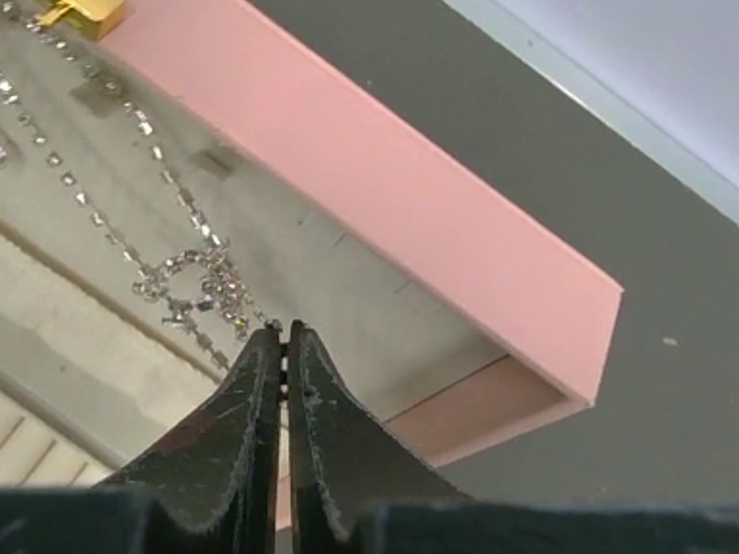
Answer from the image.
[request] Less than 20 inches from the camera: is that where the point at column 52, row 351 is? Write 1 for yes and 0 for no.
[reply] 1
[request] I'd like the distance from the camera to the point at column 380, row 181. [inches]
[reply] approximately 4.9 inches
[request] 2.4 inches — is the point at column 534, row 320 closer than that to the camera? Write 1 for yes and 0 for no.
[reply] 0
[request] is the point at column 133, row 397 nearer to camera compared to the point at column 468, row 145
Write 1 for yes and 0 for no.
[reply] 1
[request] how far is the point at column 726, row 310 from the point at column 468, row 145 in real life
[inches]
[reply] approximately 7.1 inches
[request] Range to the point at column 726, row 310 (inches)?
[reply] approximately 17.8 inches
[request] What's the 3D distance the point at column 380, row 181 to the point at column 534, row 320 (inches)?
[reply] approximately 1.4 inches
